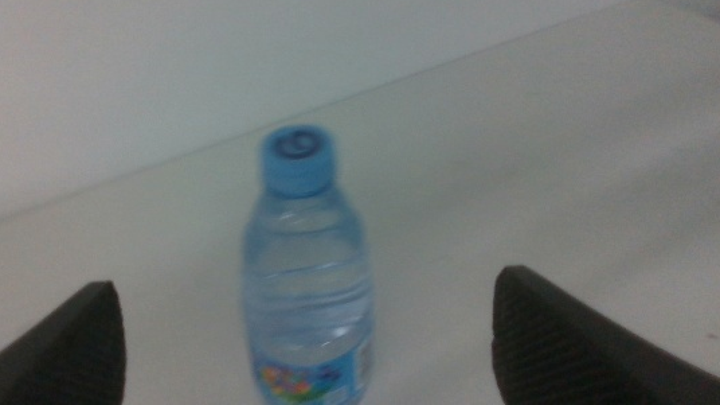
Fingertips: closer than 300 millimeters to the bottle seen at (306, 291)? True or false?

true

